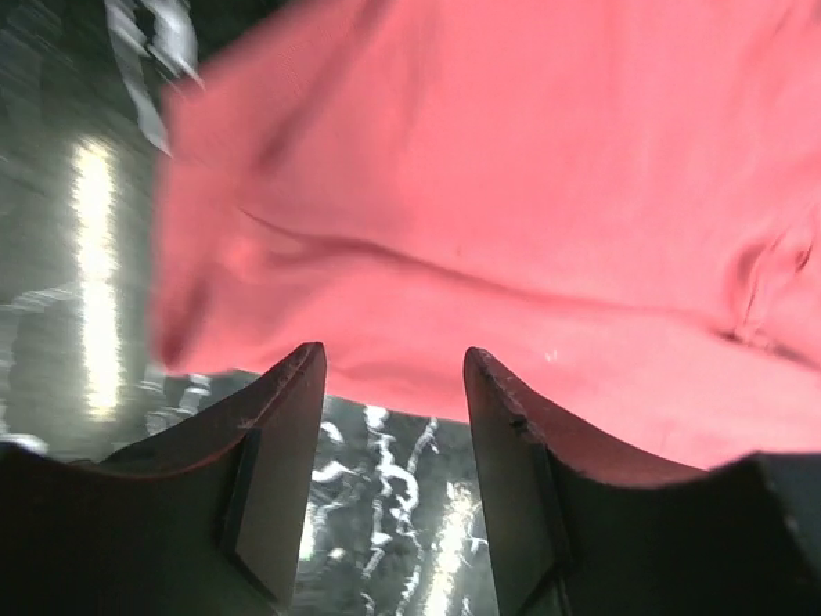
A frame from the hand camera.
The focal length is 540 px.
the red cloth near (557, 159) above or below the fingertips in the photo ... Above.
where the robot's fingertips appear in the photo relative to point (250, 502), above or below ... Above.
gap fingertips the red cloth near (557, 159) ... 9.6 centimetres.
